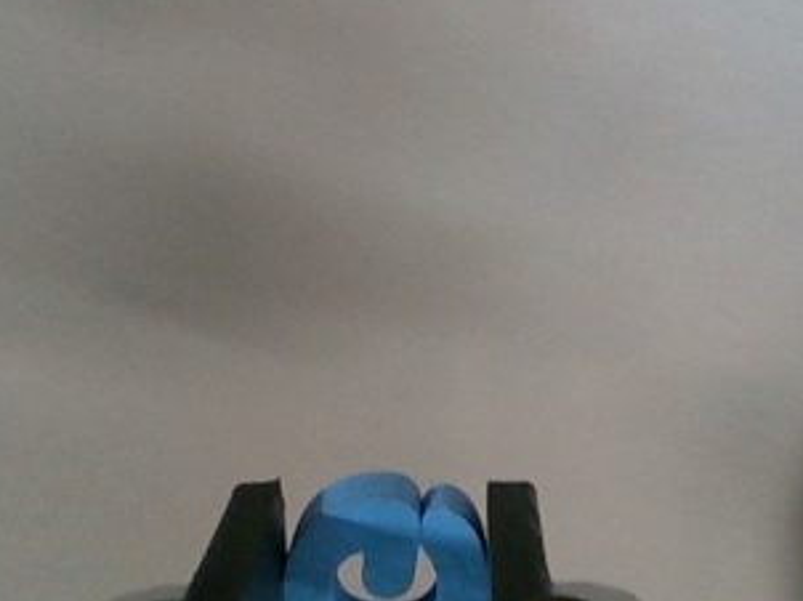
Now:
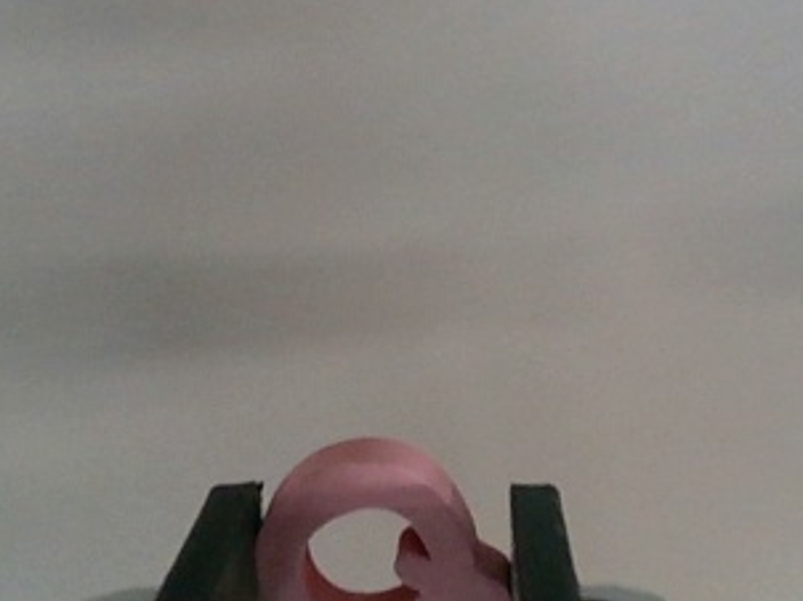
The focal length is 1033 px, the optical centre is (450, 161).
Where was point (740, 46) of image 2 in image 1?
[613, 417]
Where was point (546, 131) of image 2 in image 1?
[398, 426]
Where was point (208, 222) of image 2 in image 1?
[36, 388]
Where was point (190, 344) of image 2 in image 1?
out of view
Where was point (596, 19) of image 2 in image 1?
[485, 343]
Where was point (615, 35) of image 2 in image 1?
[497, 364]
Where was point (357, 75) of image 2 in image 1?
[234, 308]
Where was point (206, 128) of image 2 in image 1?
[66, 301]
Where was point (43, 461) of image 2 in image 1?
out of view
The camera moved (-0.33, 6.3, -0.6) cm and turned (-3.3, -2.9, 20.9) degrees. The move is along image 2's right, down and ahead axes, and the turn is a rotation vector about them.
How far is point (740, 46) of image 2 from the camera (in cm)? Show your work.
Same point in image 1: (613, 417)
Lens distortion: small
Corrected for the turn = (613, 417) rotated by (3.3, 2.9, -20.9) degrees = (734, 274)
Shift in y = 274 - 46 = 228 px
Pixels from centre = 274 - 161 = 113 px
Depth = (focal length × move down - pixels from centre × move ahead) / shift = (1033 × 6.3 - 113 × (-0.6)) / 228 = (6507.9 - (-67.8)) / 228 = 6575.7 / 228 = 28.8 cm
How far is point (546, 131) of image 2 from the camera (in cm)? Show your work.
Same point in image 1: (398, 426)
Lens distortion: small
Corrected for the turn = (398, 426) rotated by (3.3, 2.9, -20.9) degrees = (536, 357)
Shift in y = 357 - 131 = 226 px
Pixels from centre = 357 - 161 = 196 px
Depth = (focal length × move down - pixels from centre × move ahead) / shift = (1033 × 6.3 - 196 × (-0.6)) / 226 = (6507.9 - (-117.6)) / 226 = 6625.5 / 226 = 29.3 cm
